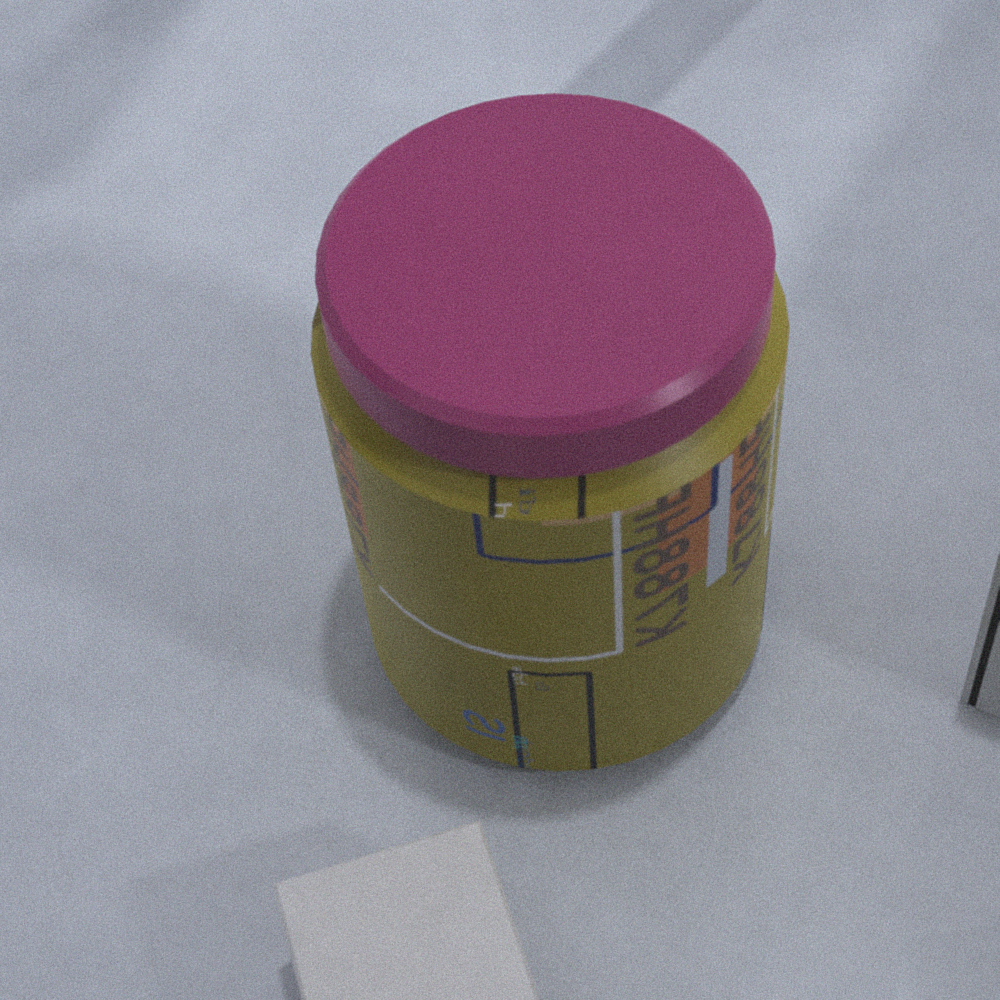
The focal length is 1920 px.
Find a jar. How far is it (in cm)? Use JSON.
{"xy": [555, 422], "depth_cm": 29.2}
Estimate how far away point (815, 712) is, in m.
0.386
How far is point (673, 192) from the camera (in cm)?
31.8
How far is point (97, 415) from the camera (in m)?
0.442
